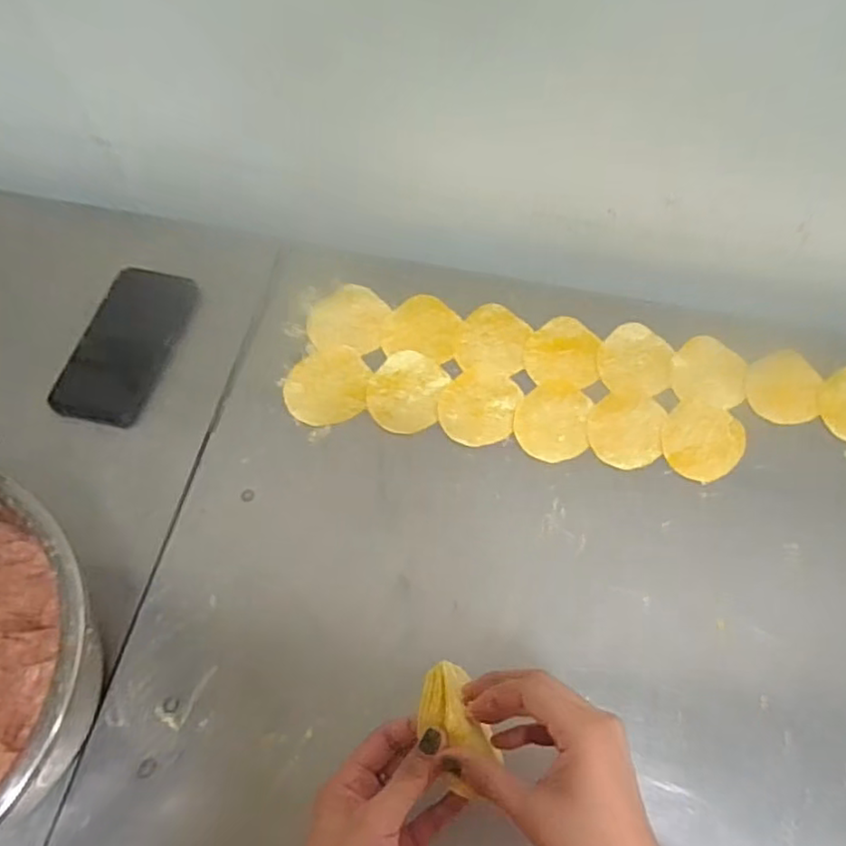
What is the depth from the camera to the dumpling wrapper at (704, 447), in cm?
62.4
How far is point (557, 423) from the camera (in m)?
0.621
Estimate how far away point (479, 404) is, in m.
0.622
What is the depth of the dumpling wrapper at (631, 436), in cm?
62.3
